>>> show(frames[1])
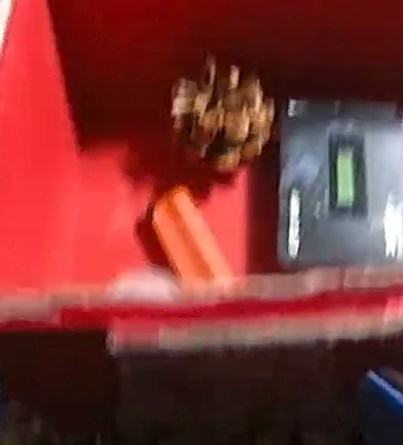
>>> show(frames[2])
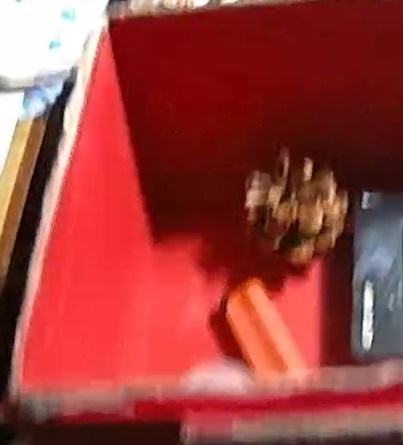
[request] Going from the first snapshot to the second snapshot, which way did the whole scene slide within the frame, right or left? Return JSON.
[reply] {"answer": "right"}
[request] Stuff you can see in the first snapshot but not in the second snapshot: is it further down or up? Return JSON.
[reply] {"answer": "down"}
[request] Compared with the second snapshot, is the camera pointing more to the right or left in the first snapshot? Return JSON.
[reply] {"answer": "right"}
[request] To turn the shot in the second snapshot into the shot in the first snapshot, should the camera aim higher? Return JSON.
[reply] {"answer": "no"}
